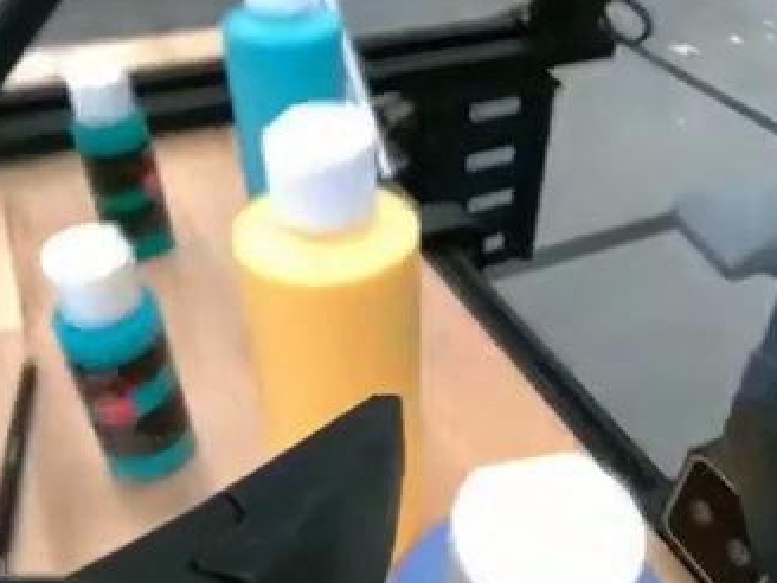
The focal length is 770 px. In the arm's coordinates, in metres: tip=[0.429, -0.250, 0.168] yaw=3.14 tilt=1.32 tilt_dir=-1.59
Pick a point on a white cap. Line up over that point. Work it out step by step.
White cap: pixel (546, 560)
Spot straight below the gripper: (569, 470)
Gap right in the image: about -0.004 m
Gap up in the image: about -0.014 m
Image right, in the arm's axes = (cos(yaw), sin(yaw)) = (cos(3.14), sin(3.14)) = (-1.000, 0.002)
Image up, in the arm's axes = (-sin(yaw), cos(yaw)) = (-0.002, -1.000)
Move = gap right * image right + gap up * image up = -0.004 * (-1.000, 0.002) + (-0.014) * (-0.002, -1.000) = (0.004, 0.014) m
Target = tip + move = (0.429, -0.250) + (0.004, 0.014) = (0.433, -0.236) m
Distance to move = sqrt(0.004^2 + 0.014^2) = 0.015 m
Lined up before the move (within 0.02 m)? 0.015 < 0.02, so yes
